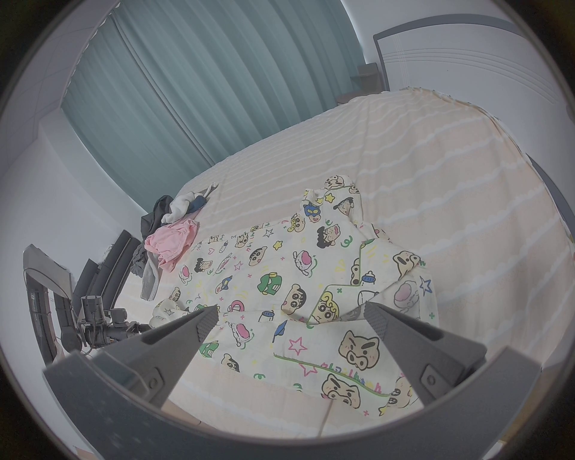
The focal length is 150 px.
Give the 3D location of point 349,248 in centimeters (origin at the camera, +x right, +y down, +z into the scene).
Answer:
(9.7, 2.8, 23.1)

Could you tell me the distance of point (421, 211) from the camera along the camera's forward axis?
22.2 cm

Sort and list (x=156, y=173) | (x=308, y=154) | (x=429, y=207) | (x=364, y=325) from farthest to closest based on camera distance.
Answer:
1. (x=156, y=173)
2. (x=308, y=154)
3. (x=429, y=207)
4. (x=364, y=325)

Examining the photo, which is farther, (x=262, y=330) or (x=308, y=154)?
(x=308, y=154)

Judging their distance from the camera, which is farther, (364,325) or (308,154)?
(308,154)

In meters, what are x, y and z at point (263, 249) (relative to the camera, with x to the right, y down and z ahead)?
(-0.053, 0.044, 0.344)

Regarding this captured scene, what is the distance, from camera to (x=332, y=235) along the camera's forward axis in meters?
0.273

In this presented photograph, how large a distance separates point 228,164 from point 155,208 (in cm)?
60.3

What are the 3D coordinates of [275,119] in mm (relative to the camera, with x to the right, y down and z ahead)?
(-105, -984, 1197)

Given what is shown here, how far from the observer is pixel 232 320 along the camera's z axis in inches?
9.55

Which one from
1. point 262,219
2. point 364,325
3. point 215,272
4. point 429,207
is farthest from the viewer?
point 262,219

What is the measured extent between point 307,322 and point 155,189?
241.2 cm

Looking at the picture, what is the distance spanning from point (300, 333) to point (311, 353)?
1.16 inches

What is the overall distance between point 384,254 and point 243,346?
0.834ft

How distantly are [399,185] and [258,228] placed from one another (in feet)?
1.125

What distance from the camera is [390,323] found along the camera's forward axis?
63mm

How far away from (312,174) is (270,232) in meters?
0.231

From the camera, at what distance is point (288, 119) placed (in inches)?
47.34

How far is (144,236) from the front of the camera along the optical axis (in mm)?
600

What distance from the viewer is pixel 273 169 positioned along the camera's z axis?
0.608m

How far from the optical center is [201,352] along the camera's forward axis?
22.0 centimetres

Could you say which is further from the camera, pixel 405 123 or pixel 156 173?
pixel 156 173

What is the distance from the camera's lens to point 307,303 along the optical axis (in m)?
0.229
